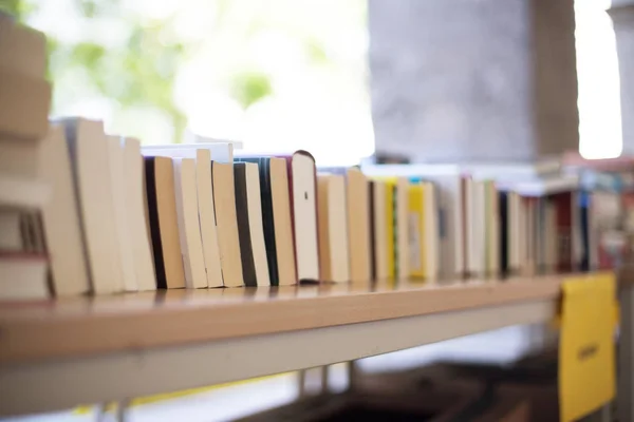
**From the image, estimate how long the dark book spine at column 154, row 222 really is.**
0.18 m or so.

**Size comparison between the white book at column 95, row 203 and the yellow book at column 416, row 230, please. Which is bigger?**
I'd go with the white book.

